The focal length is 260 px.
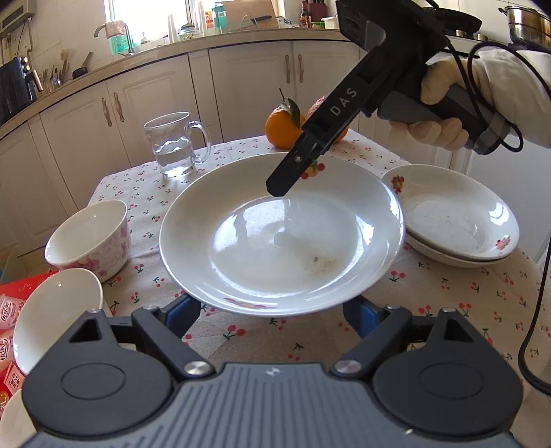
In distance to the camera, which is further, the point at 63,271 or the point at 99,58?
the point at 99,58

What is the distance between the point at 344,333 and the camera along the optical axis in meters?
0.179

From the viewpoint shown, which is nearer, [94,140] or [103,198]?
[103,198]

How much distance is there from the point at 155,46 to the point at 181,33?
0.594ft

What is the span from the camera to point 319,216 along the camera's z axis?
199 mm

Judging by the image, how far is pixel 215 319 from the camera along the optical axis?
0.199 metres

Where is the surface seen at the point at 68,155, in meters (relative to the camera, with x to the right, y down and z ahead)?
(-0.957, -0.356, 0.880)

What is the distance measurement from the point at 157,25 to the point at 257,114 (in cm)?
91.6

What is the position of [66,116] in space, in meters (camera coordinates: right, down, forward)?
(-0.919, -0.513, 0.775)

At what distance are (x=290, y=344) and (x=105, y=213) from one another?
25.2 cm

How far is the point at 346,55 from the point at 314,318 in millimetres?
1322

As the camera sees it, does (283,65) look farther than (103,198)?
Yes

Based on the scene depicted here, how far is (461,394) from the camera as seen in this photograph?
40 millimetres

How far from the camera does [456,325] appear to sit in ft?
0.241

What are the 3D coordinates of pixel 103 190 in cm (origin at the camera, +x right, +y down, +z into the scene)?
(-32.4, -7.9, 41.2)

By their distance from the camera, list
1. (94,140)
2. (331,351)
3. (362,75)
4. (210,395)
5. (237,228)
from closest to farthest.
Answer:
(210,395)
(362,75)
(331,351)
(237,228)
(94,140)

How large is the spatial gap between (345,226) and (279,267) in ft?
0.193

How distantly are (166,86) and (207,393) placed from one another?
3.804ft

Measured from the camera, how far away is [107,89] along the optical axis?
31.43 inches

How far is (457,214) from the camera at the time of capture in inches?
10.31

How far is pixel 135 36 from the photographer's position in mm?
1029

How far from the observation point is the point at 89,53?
0.931 metres

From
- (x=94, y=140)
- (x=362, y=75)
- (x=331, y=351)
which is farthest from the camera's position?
(x=94, y=140)
